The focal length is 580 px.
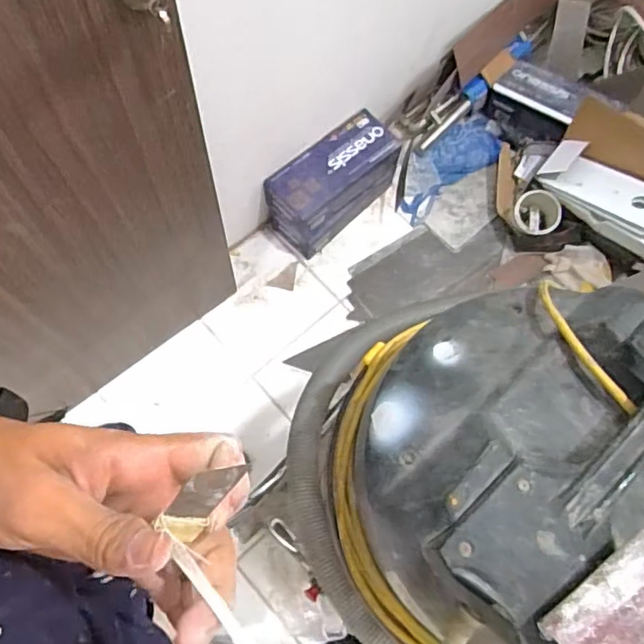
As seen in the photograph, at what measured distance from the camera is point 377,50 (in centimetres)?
148.6

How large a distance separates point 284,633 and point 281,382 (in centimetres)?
57.2

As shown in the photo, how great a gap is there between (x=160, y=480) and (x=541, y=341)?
0.421m

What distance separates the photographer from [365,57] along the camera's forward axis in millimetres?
1477

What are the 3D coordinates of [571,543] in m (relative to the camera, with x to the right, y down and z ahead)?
(0.188, 0.167, 0.440)

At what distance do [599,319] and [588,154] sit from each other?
120.1cm

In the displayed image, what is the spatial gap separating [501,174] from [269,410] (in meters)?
0.955

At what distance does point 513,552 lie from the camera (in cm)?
43.8

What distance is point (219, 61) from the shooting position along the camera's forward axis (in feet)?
3.740

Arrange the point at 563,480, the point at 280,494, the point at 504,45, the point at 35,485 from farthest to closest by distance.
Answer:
the point at 504,45, the point at 280,494, the point at 563,480, the point at 35,485

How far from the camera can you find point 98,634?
1.205ft

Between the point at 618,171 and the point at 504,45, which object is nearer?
the point at 618,171

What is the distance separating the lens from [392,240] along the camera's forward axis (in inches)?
66.17

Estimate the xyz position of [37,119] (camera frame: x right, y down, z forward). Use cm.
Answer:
(-34.1, -24.3, 70.0)

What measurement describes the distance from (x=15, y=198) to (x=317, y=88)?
84.8cm

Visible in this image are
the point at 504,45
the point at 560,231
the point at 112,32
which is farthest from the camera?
the point at 504,45

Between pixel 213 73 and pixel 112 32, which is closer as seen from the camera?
pixel 112 32

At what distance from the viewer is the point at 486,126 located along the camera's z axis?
5.828ft

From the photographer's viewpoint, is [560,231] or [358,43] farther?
[560,231]

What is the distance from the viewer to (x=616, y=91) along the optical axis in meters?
1.703

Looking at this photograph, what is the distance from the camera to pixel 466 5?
156.6 cm

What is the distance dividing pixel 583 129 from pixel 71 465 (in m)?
1.665

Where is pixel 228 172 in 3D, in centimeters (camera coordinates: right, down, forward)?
(-22.1, -35.2, 138.0)
